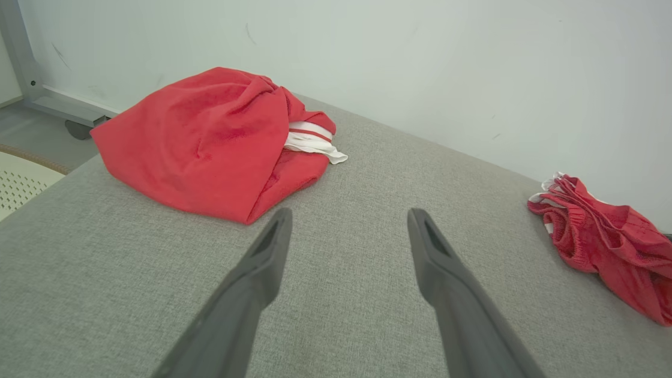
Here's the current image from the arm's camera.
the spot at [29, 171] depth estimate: 47 cm
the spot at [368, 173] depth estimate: 31 cm
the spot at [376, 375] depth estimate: 18 cm
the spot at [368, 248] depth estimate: 24 cm
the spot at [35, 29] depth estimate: 63 cm
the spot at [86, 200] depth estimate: 22 cm
